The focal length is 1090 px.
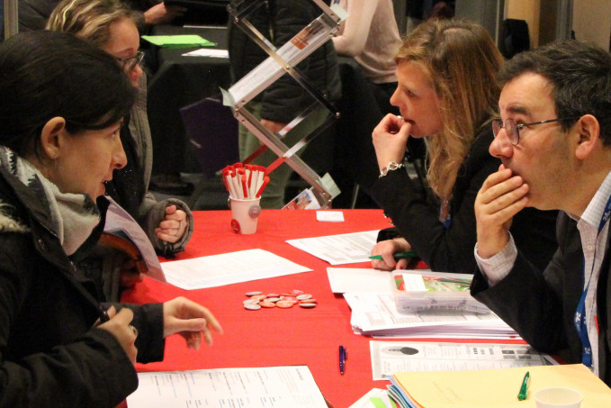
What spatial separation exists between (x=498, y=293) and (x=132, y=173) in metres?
1.14

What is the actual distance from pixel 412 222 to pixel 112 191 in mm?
770

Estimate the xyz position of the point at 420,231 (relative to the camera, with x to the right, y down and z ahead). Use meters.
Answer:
(0.27, 0.07, 2.52)

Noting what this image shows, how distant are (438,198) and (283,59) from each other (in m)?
1.46

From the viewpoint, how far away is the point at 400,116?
2940 mm

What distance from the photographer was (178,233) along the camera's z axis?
270 cm

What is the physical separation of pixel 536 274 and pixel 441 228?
0.47 meters

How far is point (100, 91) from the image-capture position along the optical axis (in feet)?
5.81

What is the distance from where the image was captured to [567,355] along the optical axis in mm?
2061

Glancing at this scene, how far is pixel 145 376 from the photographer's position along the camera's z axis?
6.11 ft

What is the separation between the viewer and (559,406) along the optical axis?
1421 mm

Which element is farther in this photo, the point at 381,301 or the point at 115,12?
the point at 115,12

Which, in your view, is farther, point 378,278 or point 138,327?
point 378,278

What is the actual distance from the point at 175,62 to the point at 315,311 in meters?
3.27

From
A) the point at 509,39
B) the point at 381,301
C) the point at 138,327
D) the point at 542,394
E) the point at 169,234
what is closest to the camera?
the point at 542,394

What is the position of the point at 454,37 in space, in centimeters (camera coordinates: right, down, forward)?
(38, -42, 273)

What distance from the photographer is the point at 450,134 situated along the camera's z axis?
8.98ft

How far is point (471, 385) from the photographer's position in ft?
5.52

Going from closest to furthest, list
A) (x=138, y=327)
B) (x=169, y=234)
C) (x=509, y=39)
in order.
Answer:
(x=138, y=327) < (x=169, y=234) < (x=509, y=39)

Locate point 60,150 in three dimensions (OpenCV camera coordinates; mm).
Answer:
(-383, -82, 1755)

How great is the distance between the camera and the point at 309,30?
4025 millimetres

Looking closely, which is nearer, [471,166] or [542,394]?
[542,394]

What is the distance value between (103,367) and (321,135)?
2.91m
